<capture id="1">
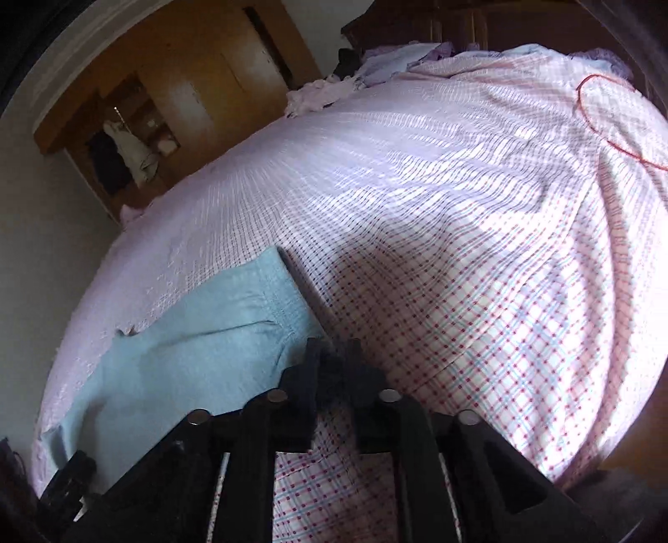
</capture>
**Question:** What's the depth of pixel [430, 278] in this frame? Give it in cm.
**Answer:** 17.6 cm

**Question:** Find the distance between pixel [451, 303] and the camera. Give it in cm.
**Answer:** 15.5 cm

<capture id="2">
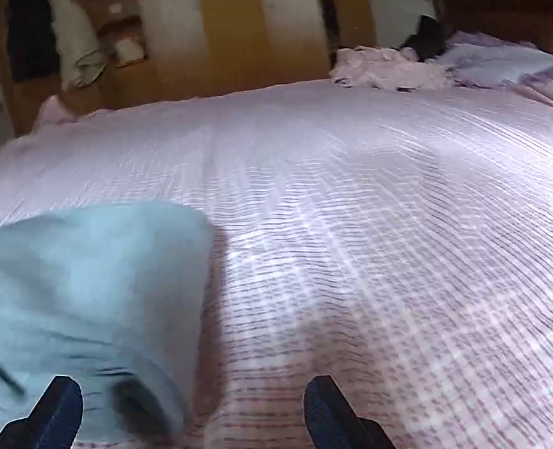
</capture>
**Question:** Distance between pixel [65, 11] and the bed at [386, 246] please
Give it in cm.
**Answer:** 329.1 cm

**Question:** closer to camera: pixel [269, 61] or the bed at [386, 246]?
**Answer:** the bed at [386, 246]

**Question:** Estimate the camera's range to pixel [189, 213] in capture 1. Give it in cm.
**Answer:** 65.0 cm

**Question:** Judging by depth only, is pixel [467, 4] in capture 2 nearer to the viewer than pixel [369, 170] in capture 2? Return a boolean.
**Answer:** false

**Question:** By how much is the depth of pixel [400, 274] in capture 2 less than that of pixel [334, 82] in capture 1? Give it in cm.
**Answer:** 82.5 cm

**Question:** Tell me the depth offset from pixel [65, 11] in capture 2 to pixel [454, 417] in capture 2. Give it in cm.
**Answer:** -236.3 cm

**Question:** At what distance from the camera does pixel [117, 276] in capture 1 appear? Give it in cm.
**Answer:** 73.2 cm

